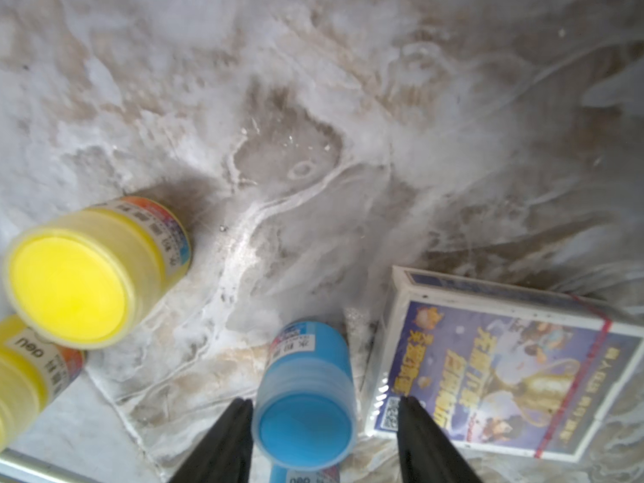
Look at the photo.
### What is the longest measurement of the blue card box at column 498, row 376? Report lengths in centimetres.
9.0 cm

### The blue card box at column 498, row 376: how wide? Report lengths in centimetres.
6.2 cm

